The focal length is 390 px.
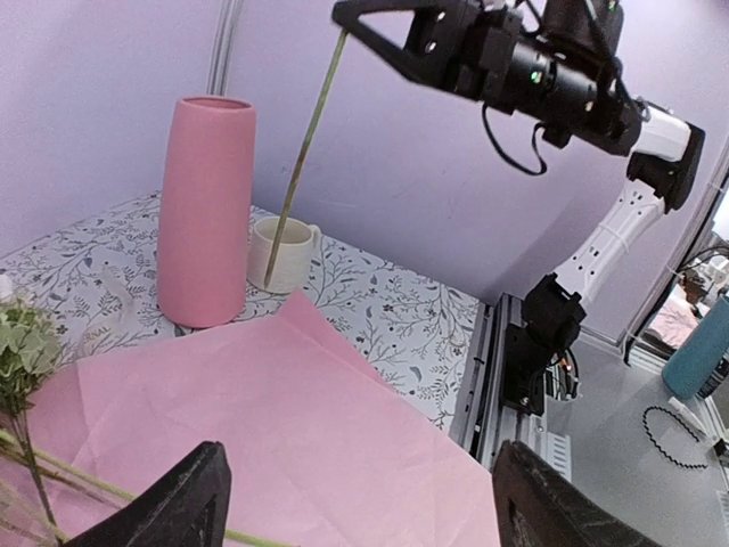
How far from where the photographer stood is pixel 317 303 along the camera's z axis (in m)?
0.576

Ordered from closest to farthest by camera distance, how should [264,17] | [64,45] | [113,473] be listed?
[113,473]
[64,45]
[264,17]

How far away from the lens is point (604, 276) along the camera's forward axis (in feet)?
1.479

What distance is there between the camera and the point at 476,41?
19.6 cm

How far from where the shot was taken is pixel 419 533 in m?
0.303

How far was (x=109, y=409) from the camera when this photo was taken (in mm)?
322

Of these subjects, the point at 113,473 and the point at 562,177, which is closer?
the point at 113,473

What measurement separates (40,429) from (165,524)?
0.371 m

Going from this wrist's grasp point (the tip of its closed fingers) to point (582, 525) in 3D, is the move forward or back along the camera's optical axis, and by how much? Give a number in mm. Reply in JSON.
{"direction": "back", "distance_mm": 42}

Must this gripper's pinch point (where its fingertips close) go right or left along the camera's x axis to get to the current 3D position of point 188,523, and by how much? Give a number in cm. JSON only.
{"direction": "left", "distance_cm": 3.9}

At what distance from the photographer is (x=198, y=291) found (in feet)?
1.412

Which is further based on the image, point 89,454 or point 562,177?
point 562,177

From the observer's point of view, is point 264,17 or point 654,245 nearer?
point 654,245

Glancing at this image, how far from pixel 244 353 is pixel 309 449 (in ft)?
0.483

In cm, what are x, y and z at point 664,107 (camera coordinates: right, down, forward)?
(53.1, -28.1, 49.4)

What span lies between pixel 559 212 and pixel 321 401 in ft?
1.745

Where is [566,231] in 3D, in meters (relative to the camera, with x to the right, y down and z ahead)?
(0.384, -0.068, 0.655)

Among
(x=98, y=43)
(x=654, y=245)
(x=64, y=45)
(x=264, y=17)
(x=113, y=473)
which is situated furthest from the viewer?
(x=264, y=17)

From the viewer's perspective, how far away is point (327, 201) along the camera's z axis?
2.659 ft

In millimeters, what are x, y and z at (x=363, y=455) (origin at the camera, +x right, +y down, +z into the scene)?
(3, 194, 371)

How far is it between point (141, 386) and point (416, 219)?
22.50 inches

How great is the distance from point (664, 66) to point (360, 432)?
742 millimetres

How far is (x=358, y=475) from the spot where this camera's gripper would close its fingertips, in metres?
0.298

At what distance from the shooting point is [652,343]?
0.699 m

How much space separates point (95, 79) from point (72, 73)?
0.050 metres

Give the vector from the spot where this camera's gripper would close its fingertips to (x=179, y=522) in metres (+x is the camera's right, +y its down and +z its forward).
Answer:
(-0.038, 0.001, -0.031)

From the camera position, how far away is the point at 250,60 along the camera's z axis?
2.431 feet
